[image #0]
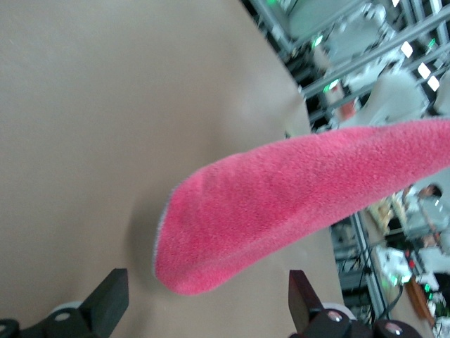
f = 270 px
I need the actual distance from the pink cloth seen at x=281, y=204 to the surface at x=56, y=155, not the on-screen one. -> 9.5in
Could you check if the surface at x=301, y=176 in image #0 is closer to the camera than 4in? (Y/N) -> N
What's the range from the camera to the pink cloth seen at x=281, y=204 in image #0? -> 8.0in
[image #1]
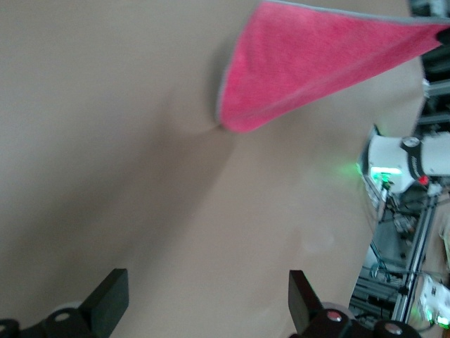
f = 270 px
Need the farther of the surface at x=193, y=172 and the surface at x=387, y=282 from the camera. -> the surface at x=387, y=282
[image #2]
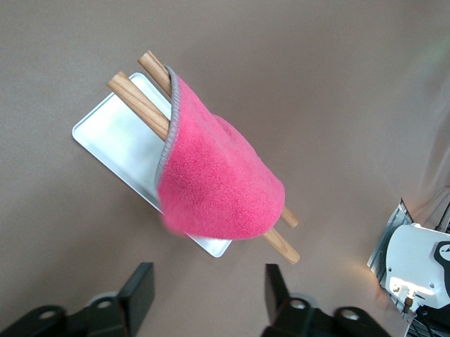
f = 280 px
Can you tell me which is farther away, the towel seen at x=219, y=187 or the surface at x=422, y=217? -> the surface at x=422, y=217
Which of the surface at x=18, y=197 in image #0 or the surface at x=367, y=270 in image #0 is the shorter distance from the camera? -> the surface at x=18, y=197 in image #0
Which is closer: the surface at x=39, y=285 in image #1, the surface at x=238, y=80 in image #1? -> the surface at x=39, y=285 in image #1
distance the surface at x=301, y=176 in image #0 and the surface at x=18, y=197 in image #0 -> 9.8in
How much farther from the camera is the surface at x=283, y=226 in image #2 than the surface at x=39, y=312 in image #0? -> 8.7in
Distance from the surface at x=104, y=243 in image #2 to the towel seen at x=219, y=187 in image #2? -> 6.6in
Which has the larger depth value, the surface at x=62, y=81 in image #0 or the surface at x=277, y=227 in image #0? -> the surface at x=62, y=81 in image #0
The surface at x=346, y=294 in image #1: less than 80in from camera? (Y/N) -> Y
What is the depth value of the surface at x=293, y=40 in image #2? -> 18.0in
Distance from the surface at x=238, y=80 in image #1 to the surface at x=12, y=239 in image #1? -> 14.2in
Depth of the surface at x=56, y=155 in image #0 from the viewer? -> 11.3in
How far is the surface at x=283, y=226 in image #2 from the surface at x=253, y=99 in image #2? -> 8.2in
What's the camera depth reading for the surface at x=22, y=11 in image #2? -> 10.5in
